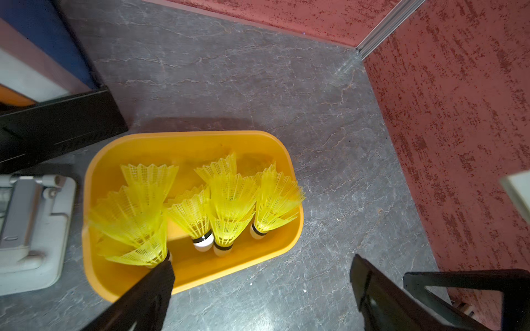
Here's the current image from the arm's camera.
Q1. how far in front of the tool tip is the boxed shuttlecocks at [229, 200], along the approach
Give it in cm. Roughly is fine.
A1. 12 cm.

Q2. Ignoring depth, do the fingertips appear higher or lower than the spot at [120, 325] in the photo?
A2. Higher.

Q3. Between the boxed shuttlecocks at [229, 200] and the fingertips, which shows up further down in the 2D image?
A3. The fingertips.

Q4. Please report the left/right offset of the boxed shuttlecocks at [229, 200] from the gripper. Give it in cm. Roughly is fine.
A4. 4 cm to the left.

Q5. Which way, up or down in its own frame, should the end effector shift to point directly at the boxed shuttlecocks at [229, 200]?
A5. Down.

